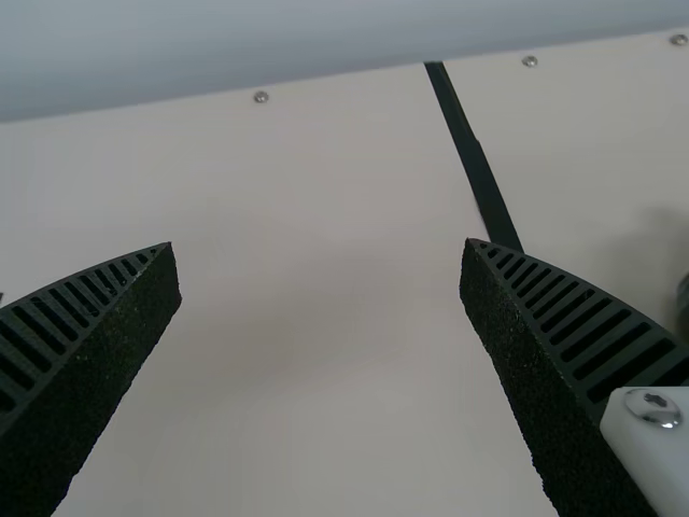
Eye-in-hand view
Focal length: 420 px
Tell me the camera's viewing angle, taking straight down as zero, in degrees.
32
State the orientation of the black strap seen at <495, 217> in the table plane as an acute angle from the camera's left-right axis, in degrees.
82
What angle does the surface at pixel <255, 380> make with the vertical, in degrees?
90
